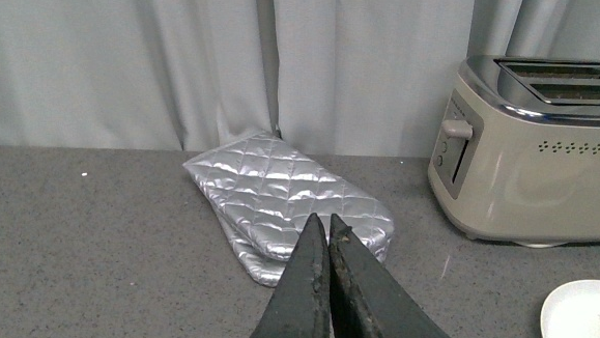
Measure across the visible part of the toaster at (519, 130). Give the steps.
Physical size ~ 22.6 cm
Edges: (519, 58), (519, 243)
Apparent size = 243 - 58 = 185 px
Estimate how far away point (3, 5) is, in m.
0.54
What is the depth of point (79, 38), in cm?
56.2
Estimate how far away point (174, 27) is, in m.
0.56
